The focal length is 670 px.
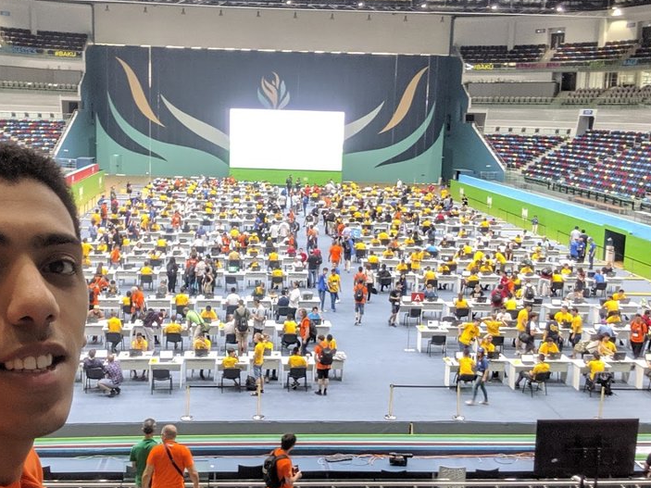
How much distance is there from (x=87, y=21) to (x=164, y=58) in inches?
265

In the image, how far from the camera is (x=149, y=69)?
44.1m

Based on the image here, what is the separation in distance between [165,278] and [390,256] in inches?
280

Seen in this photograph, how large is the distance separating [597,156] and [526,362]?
27.1 m

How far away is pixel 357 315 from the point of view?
1738cm

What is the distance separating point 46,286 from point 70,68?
158ft

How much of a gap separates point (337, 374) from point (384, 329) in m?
3.54

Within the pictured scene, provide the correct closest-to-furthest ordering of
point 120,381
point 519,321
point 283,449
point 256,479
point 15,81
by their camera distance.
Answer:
point 283,449, point 256,479, point 120,381, point 519,321, point 15,81

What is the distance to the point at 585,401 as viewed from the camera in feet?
43.2

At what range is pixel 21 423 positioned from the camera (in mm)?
985

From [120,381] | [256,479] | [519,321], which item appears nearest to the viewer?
[256,479]

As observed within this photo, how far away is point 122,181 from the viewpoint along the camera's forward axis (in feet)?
143

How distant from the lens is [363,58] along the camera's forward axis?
45710 mm

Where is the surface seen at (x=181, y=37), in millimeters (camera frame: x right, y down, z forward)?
(-9864, -14109, 44588)

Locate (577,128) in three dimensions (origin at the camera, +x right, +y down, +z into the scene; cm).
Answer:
(1602, -742, 4350)

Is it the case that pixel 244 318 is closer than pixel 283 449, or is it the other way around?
pixel 283 449

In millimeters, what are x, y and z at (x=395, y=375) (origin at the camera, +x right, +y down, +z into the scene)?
(1427, 2685, 13967)

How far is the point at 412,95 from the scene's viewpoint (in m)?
46.5

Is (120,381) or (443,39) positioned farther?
(443,39)

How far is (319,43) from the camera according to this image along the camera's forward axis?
1817 inches

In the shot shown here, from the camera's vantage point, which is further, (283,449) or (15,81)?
(15,81)

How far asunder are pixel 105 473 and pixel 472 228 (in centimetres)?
2104

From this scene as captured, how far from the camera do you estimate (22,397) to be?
96 cm
